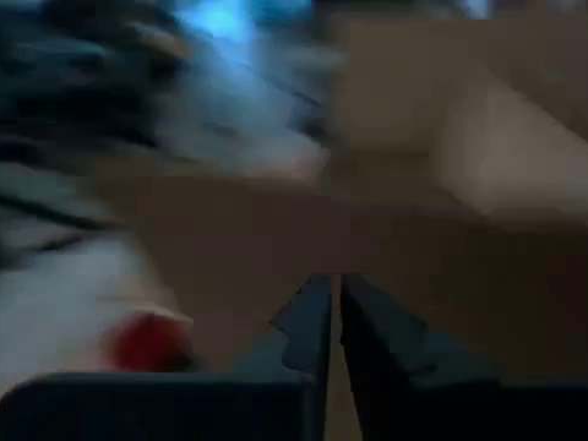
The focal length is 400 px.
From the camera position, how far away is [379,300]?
0.09 m

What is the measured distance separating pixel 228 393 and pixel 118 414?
1.0 cm

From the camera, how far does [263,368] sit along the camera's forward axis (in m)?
0.06

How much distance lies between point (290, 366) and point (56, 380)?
33 mm

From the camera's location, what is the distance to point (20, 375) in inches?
23.16

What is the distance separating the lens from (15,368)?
0.60 m

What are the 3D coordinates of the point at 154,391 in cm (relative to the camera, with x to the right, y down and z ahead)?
(-1.2, 1.5, 3.4)

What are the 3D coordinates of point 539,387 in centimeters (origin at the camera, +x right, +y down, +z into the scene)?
(2.2, 1.5, 3.4)

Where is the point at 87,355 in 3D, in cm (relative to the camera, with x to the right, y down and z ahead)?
(-31.6, 20.7, 60.1)

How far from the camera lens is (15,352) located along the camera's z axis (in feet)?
2.06

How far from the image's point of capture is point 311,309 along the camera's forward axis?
8.0 centimetres

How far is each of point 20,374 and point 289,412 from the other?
0.72m

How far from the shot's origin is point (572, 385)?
35mm

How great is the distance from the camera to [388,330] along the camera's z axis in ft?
0.23

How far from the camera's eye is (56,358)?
60.8cm
